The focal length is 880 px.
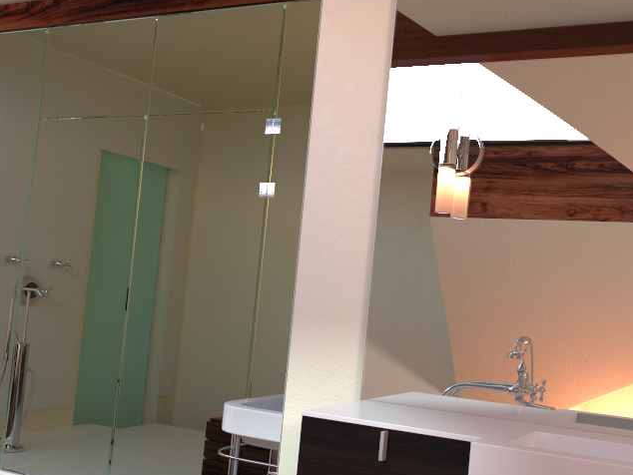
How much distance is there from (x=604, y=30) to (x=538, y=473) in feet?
3.60

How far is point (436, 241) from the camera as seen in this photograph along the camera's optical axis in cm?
230

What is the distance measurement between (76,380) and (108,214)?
0.81 meters

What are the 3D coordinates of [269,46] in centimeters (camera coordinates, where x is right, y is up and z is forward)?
(-21, 83, 386)

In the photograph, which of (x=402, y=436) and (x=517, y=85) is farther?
(x=517, y=85)

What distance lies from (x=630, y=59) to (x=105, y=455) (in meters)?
2.90

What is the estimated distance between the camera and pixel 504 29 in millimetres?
2299

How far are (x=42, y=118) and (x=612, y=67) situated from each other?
3.05m

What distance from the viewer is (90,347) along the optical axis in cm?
409

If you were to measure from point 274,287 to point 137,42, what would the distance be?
141 centimetres

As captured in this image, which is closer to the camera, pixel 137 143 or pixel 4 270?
pixel 137 143

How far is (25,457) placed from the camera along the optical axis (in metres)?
4.21

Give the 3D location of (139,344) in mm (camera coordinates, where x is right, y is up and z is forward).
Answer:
(-807, -489, 3972)

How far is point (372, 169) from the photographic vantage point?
2.42 meters

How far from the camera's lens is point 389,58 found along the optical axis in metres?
2.44

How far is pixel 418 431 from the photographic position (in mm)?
1893

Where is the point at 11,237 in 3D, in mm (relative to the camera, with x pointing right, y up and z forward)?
(-1543, -2, 4384)

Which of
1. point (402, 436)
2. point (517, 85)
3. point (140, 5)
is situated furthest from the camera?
point (140, 5)

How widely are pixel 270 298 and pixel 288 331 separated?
0.16 metres

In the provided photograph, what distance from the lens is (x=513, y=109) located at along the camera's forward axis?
226 centimetres

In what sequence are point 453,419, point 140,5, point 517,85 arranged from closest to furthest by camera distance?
1. point 453,419
2. point 517,85
3. point 140,5

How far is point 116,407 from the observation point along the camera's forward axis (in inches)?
158

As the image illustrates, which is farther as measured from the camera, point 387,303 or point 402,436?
point 387,303
